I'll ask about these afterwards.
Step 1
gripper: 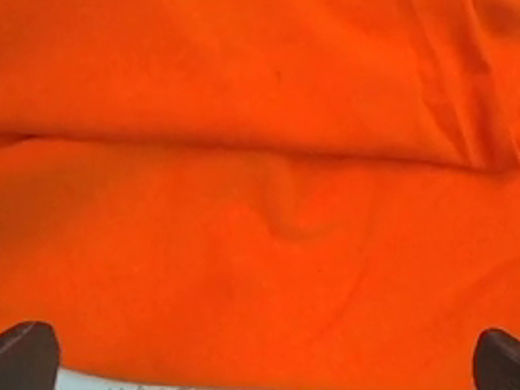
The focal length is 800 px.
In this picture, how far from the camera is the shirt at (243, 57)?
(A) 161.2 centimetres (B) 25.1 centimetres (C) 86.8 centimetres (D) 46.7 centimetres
(B) 25.1 centimetres

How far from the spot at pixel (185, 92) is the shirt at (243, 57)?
2.3 centimetres

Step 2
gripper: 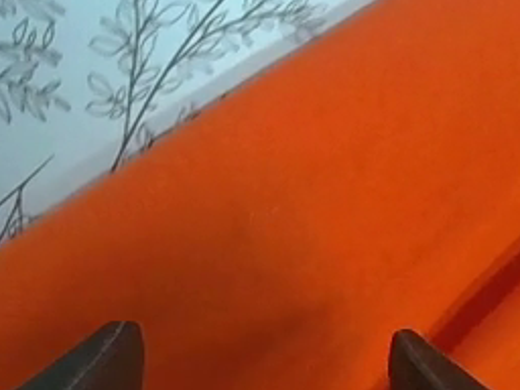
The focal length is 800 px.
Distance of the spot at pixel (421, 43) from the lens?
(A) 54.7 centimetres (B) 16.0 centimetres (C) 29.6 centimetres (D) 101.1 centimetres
(B) 16.0 centimetres

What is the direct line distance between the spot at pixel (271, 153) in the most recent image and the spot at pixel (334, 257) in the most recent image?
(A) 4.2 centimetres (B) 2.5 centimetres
(B) 2.5 centimetres

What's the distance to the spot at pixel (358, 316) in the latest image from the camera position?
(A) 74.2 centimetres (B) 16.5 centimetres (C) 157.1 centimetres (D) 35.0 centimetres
(B) 16.5 centimetres

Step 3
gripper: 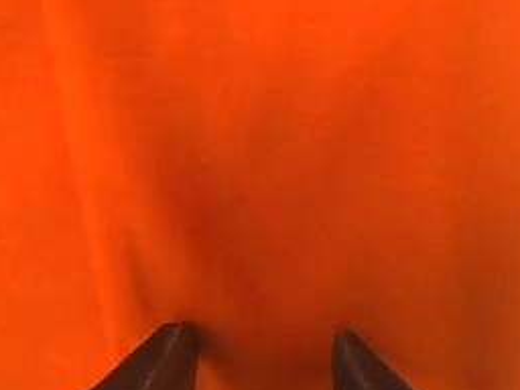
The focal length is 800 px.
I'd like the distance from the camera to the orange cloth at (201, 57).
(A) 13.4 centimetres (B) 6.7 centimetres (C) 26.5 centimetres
(A) 13.4 centimetres

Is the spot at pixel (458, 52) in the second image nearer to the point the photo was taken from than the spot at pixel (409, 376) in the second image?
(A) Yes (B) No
(B) No

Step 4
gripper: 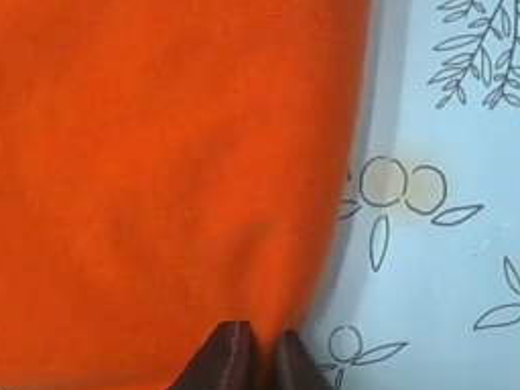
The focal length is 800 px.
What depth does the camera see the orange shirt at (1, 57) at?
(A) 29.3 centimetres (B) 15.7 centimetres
(B) 15.7 centimetres

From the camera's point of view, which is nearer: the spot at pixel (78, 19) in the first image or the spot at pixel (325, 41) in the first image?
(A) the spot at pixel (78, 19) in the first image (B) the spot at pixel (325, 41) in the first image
(A) the spot at pixel (78, 19) in the first image

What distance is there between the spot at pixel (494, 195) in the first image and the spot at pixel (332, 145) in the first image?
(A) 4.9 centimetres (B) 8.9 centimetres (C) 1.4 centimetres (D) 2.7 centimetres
(B) 8.9 centimetres

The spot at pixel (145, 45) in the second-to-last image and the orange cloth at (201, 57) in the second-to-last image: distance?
1.0 centimetres

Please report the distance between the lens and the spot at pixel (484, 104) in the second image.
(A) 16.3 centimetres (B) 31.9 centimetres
(A) 16.3 centimetres

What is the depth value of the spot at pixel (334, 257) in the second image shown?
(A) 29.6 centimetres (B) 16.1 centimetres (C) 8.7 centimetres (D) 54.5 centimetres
(B) 16.1 centimetres

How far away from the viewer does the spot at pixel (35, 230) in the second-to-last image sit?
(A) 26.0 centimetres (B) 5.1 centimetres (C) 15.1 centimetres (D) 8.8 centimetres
(C) 15.1 centimetres

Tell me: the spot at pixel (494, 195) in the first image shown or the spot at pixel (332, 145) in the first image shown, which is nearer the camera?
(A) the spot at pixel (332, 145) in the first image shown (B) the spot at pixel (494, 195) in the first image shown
(A) the spot at pixel (332, 145) in the first image shown

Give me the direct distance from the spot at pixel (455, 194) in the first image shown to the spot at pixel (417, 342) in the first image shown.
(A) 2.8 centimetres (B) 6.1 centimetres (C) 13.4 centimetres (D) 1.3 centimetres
(B) 6.1 centimetres

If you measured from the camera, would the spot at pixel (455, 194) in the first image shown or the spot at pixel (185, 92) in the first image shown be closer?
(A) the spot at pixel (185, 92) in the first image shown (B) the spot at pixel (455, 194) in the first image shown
(A) the spot at pixel (185, 92) in the first image shown

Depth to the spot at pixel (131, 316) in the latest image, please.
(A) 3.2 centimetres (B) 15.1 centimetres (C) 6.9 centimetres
(B) 15.1 centimetres

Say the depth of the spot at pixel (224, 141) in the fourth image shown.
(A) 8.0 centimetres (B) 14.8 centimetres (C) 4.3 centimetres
(B) 14.8 centimetres

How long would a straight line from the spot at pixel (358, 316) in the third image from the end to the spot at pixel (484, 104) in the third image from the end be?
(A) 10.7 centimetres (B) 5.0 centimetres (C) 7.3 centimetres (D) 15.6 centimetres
(B) 5.0 centimetres

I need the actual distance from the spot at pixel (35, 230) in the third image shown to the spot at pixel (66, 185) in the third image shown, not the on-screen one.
1.2 centimetres

